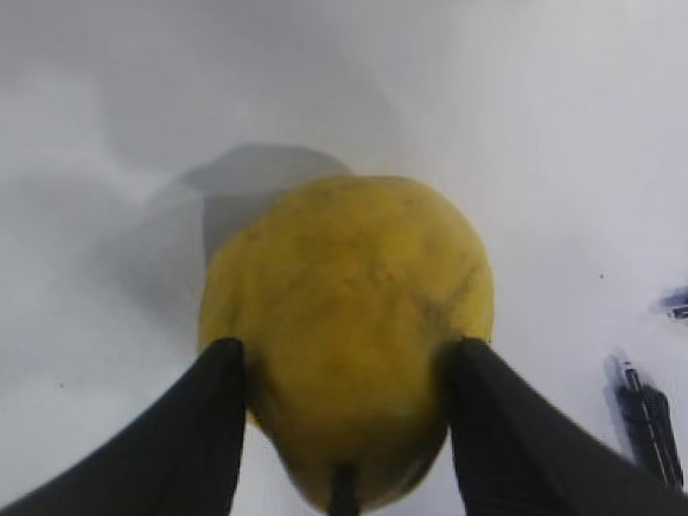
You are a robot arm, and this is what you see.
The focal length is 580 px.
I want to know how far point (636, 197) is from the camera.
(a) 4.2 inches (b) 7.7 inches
(b)

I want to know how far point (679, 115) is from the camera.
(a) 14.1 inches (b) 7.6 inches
(b)

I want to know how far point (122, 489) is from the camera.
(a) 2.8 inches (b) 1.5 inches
(a)

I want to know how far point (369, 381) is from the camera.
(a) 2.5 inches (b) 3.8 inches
(b)

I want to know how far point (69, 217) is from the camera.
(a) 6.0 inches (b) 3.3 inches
(a)

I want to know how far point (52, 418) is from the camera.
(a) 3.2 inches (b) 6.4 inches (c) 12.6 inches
(b)

